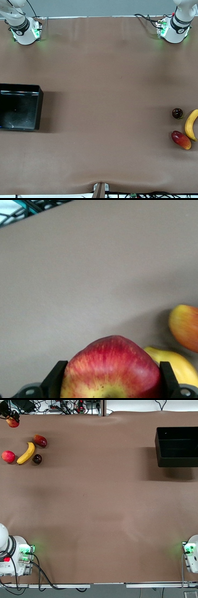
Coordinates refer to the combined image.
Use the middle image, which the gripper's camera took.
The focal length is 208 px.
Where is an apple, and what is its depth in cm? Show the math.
Pixel: (111, 379)
Edges: (63, 379), (160, 379)
Size in the image = 160 - 63 = 97 px
Physical size ≈ 6.2 cm
Depth = focal length × physical size / size in the image = 208 × 6.2 / 97 = 13.3 cm
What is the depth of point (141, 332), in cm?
33.3
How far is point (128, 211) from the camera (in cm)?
34.3
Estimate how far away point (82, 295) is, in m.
0.339
